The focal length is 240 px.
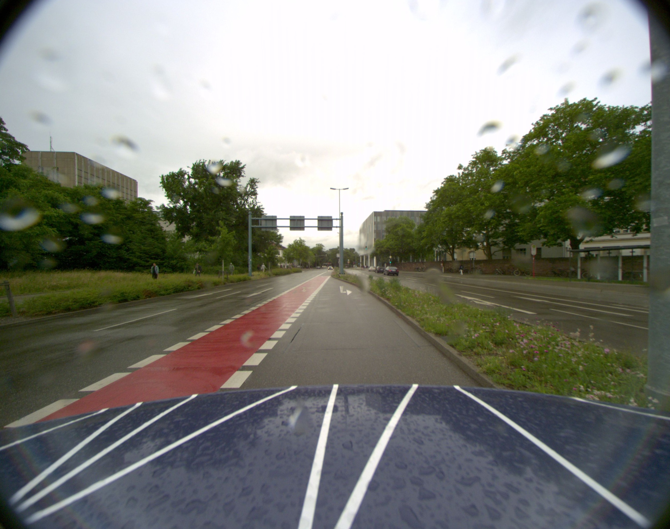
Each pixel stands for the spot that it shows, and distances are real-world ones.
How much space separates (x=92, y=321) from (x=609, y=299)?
22.3 m

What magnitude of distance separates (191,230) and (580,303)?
151 feet

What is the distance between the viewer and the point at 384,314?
7.91 meters

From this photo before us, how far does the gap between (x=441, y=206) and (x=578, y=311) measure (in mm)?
34311

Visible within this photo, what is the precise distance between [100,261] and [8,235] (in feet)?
78.4

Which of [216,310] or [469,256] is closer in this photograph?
[216,310]

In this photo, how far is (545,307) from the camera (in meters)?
9.25

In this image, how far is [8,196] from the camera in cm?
743

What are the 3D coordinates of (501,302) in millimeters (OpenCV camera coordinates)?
(7555, 1606, 10773)

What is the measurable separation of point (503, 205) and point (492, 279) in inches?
360

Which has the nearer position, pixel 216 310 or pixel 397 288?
pixel 216 310

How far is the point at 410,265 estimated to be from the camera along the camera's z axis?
5809 cm

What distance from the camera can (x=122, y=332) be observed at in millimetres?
6505

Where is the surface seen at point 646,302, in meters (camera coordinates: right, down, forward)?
(14.04, 1.62, 10.67)

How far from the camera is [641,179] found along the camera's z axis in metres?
18.2

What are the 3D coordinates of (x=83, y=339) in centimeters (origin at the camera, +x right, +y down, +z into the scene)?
(-636, 182, 592)

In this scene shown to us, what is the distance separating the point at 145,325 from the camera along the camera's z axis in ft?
23.7

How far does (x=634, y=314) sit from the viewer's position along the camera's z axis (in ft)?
27.2

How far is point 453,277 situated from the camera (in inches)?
1241

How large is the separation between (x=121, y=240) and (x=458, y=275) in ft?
140

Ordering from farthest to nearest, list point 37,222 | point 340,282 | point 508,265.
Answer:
point 508,265, point 340,282, point 37,222

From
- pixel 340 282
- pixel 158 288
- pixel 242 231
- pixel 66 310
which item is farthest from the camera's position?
pixel 242 231

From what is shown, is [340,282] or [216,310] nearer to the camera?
[216,310]
